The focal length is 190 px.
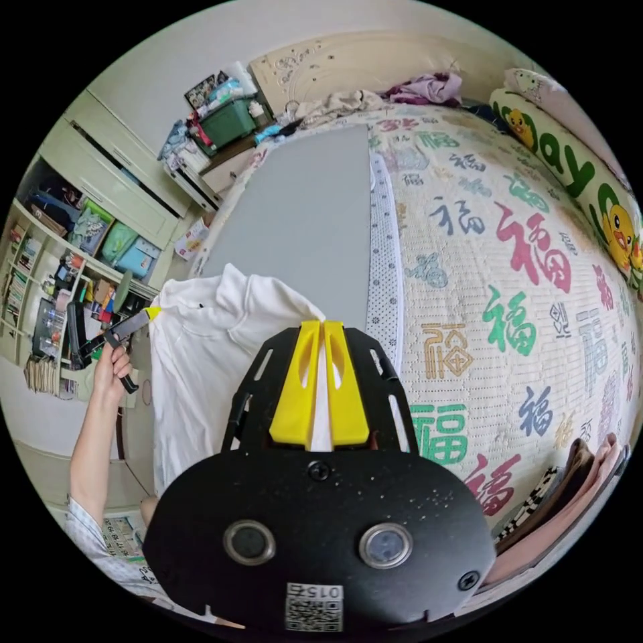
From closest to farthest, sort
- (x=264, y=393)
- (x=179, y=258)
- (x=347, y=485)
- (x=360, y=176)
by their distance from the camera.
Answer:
1. (x=347, y=485)
2. (x=264, y=393)
3. (x=360, y=176)
4. (x=179, y=258)

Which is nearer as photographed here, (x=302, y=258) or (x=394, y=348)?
(x=394, y=348)

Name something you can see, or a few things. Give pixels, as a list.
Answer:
- bed [509, 268]

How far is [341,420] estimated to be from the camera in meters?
0.07

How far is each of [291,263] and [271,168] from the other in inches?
25.21

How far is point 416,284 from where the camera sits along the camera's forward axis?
1.094 feet

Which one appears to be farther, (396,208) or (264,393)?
(396,208)

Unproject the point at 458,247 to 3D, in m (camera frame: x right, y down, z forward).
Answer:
(0.284, -0.173, 0.319)

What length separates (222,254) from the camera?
0.56 meters

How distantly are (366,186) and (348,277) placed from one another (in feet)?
1.03

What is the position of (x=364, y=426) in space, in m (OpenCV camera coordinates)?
(0.015, 0.035, 0.062)

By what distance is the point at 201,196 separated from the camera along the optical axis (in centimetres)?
139.0

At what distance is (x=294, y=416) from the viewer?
6.6 centimetres

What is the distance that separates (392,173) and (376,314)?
472mm

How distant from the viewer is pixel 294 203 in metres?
0.51

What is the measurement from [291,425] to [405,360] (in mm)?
286

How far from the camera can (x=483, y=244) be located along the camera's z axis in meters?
0.30

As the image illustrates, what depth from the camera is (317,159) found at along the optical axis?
1.866ft
